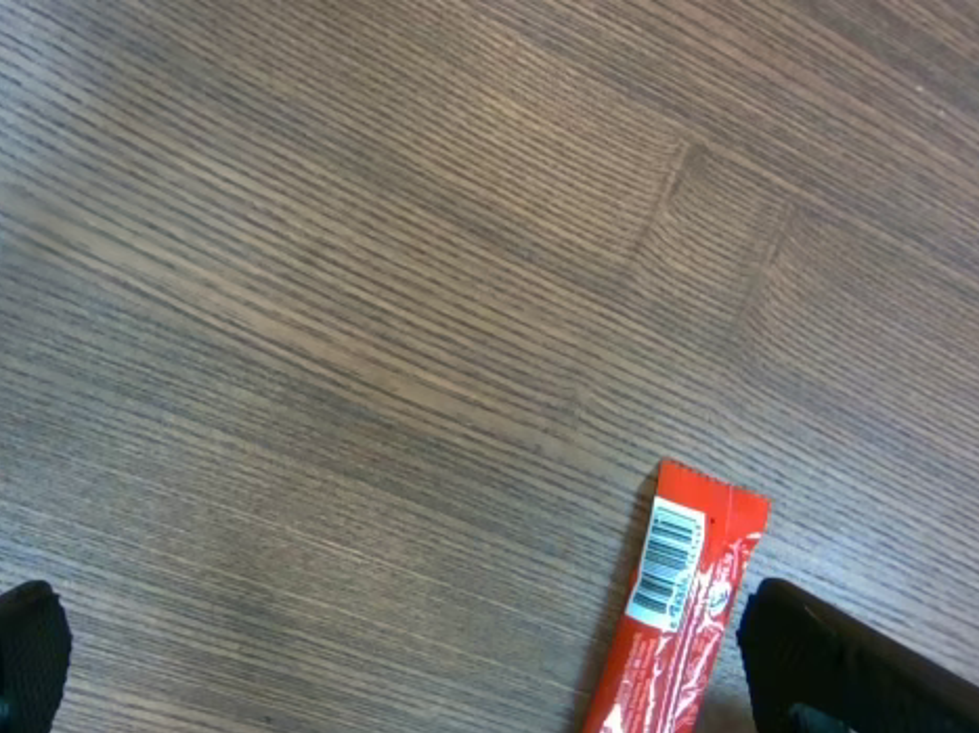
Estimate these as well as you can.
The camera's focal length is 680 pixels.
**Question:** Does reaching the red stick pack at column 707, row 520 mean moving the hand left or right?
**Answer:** Aligning the TCP with the red stick pack at column 707, row 520 requires a shift to the right.

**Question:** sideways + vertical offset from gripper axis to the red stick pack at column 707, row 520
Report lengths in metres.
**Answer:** In the tool frame, pointing the fingers straight at the red stick pack at column 707, row 520 calls for a shift of 0.081 metres to the right and 0.043 metres down.

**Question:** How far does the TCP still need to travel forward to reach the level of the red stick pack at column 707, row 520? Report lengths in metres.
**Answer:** The fingertips would draw level with the red stick pack at column 707, row 520 after a forward move of 0.077 metres.

